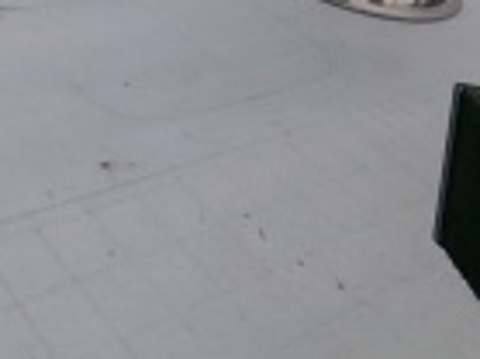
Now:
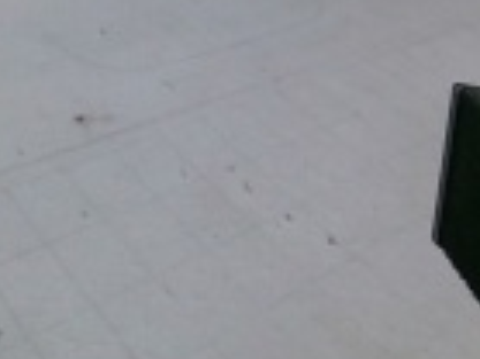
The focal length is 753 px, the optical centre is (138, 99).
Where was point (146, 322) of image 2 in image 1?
[170, 357]
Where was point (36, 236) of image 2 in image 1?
[66, 273]
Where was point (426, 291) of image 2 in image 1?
[430, 337]
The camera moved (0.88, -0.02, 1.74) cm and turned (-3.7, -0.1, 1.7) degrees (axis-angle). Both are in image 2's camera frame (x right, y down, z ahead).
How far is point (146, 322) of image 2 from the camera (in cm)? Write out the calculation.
In image 1: (170, 357)
Lens distortion: small
Without the rotation = (170, 357) rotated by (3.7, 0.1, -1.7) degrees = (177, 303)
Parallax in x = 177 - 146 = 31 px
Pixels from centre = 177 - 138 = 39 px
Depth = (focal length × move right - pixels from centre × move ahead) / parallax = (753 × 0.88 - 39 × 1.74) / 31 = (662.64 - 67.86) / 31 = 594.78 / 31 = 19.2 cm
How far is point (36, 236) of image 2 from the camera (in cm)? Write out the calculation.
In image 1: (66, 273)
Lens distortion: small
Without the rotation = (66, 273) rotated by (3.7, 0.1, -1.7) degrees = (73, 224)
Parallax in x = 73 - 36 = 37 px
Pixels from centre = 73 - 138 = -65 px
Depth = (focal length × move right - pixels from centre × move ahead) / parallax = (753 × 0.88 - (-65) × 1.74) / 37 = (662.64 - (-113.1)) / 37 = 775.74 / 37 = 21.0 cm
